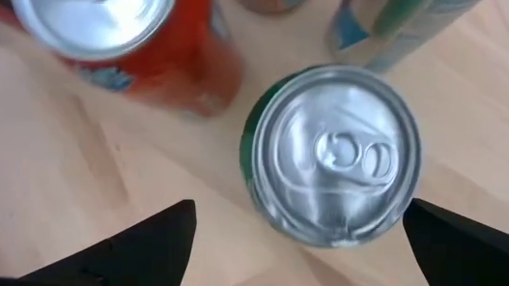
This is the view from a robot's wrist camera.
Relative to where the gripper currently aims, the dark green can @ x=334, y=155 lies 0.007 meters right and 0.023 meters up.
